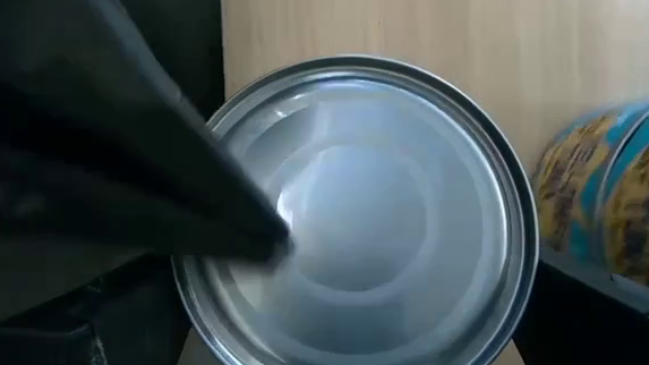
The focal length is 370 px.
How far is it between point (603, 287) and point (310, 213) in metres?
0.060

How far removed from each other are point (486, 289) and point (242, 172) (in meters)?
0.061

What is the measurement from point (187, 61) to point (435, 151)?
12.1 centimetres

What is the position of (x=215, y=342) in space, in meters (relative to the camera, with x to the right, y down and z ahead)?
(-0.024, 0.036, 0.081)

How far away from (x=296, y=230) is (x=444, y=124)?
0.044 m

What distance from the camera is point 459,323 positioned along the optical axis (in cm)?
8.4

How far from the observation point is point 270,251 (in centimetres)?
8.7

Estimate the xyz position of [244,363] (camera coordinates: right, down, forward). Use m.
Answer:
(-0.018, 0.041, 0.081)

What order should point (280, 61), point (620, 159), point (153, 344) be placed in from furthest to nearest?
point (280, 61), point (620, 159), point (153, 344)

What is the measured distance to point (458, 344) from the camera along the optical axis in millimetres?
83

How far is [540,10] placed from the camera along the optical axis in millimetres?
154

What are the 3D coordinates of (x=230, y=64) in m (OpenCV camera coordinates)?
(-0.039, -0.049, 0.151)

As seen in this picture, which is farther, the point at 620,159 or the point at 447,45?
the point at 447,45

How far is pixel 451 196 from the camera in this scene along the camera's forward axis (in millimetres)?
88

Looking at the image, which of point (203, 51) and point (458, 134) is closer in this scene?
point (458, 134)

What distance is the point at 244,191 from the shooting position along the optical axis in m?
0.078

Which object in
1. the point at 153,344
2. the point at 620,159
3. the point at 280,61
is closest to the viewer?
the point at 153,344

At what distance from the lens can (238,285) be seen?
8.5 cm

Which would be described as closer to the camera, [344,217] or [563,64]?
[344,217]

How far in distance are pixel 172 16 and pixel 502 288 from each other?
163 millimetres

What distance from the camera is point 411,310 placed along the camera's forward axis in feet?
0.279

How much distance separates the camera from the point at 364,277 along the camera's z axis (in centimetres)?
8.7

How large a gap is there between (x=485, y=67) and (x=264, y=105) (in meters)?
0.106
